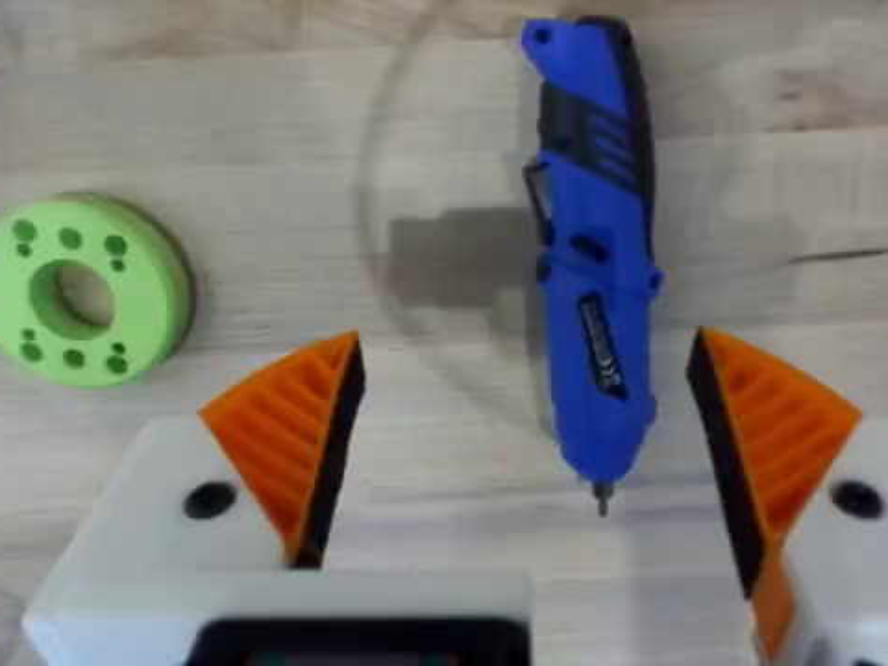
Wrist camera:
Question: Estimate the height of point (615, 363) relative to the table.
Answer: 4.5 centimeters

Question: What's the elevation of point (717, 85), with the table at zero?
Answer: 0.0 centimeters

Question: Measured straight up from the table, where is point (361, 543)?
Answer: 0.0 centimeters

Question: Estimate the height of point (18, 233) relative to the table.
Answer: 1.9 centimeters

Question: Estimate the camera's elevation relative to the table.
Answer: 31.5 centimeters

